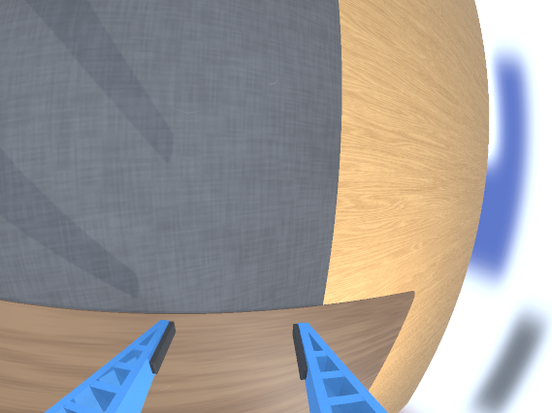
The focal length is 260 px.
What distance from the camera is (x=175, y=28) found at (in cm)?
8.0

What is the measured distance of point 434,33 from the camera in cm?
161.1

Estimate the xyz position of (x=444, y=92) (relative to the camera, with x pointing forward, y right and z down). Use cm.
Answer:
(179.2, 143.6, -97.4)

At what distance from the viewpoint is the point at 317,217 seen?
0.138m

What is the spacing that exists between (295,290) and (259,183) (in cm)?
6.4

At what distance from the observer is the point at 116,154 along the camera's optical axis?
0.079 metres

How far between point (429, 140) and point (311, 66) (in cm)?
197.4

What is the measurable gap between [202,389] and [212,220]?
0.097 metres

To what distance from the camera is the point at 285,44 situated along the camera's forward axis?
0.352ft

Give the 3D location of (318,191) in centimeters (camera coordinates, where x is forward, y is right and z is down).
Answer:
(13.5, 2.2, -0.8)

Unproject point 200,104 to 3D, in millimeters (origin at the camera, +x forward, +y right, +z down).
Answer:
(92, -28, -39)

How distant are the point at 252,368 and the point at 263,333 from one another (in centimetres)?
2.6

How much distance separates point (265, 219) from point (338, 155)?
54 millimetres

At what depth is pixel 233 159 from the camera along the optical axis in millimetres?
105

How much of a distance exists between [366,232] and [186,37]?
4.704 feet

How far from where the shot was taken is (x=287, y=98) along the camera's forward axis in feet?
0.373

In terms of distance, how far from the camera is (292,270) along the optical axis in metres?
0.135

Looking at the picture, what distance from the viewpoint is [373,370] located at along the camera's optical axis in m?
0.243
